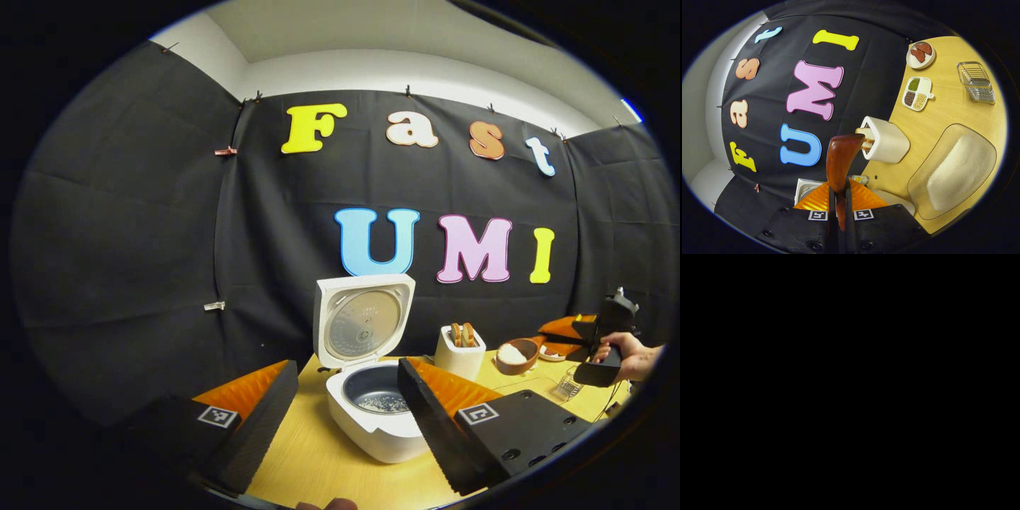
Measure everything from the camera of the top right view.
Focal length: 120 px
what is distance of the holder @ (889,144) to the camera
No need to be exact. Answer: About 0.37 meters.
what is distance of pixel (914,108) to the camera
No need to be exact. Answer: About 0.42 meters.
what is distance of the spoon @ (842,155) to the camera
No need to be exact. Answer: About 0.09 meters.
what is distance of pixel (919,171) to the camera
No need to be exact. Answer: About 0.32 meters.
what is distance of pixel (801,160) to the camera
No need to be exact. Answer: About 0.71 meters.
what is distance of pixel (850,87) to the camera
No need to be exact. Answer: About 0.61 meters.
